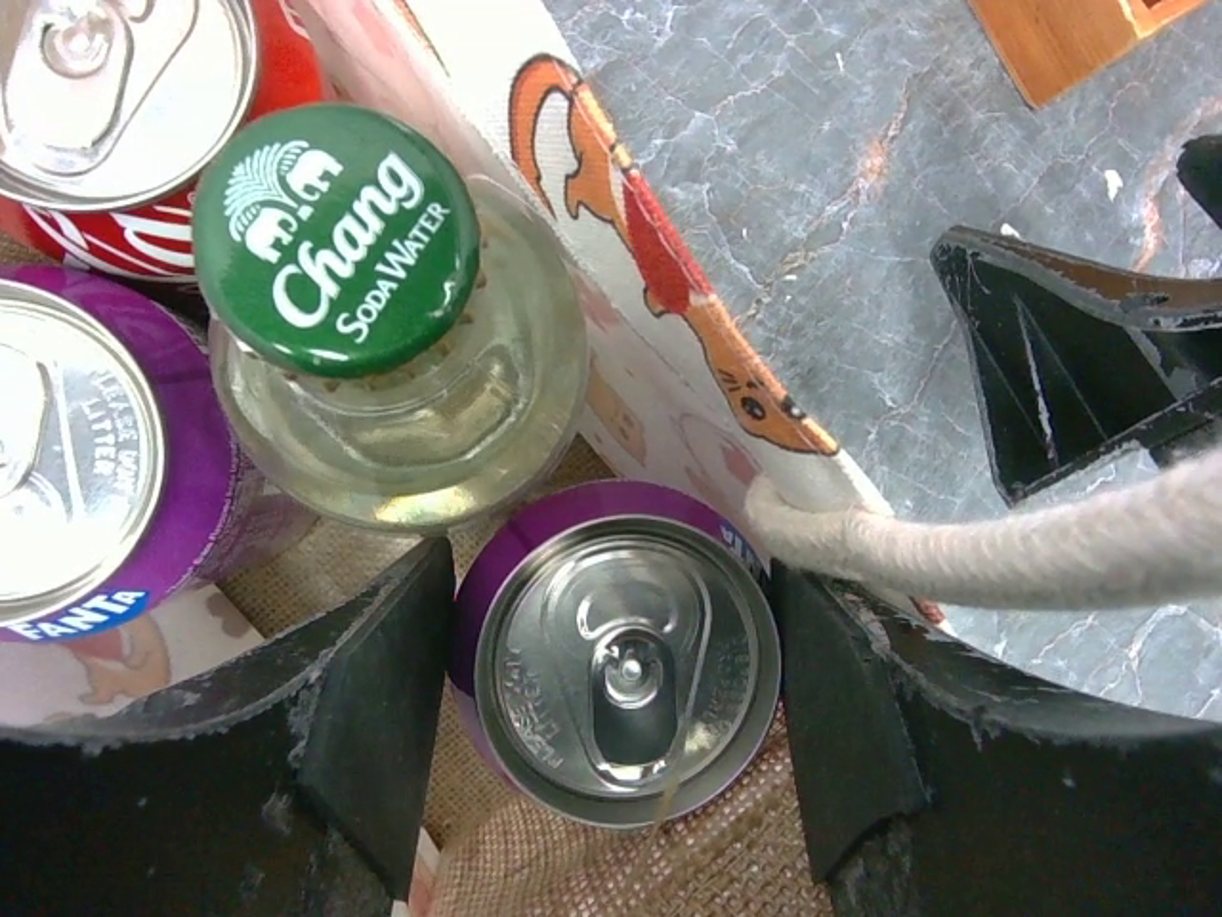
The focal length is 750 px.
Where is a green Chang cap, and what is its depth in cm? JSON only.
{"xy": [333, 224], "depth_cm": 8.6}
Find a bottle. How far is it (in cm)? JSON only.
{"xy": [396, 335], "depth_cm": 8.8}
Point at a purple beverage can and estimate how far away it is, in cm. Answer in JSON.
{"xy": [617, 644], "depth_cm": 12.7}
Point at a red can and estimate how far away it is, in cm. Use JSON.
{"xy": [125, 94], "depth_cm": 11.7}
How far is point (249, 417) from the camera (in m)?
0.115
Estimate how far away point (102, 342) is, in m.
0.118
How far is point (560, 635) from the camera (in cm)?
12.7
